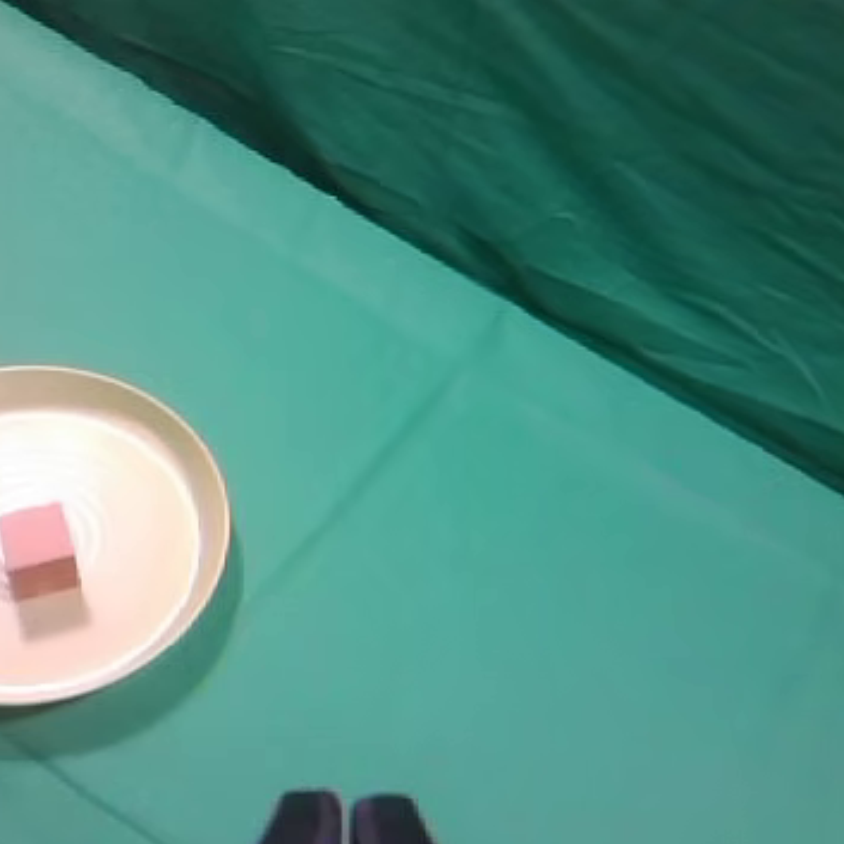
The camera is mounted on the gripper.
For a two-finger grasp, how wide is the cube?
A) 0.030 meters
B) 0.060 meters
A
